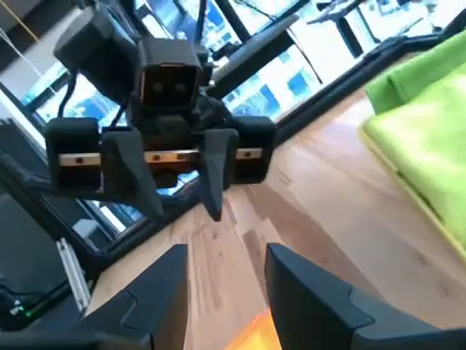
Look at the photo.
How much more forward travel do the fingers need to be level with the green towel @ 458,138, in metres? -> 0.140 m ahead.
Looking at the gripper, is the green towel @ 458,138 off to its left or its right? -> That's right.
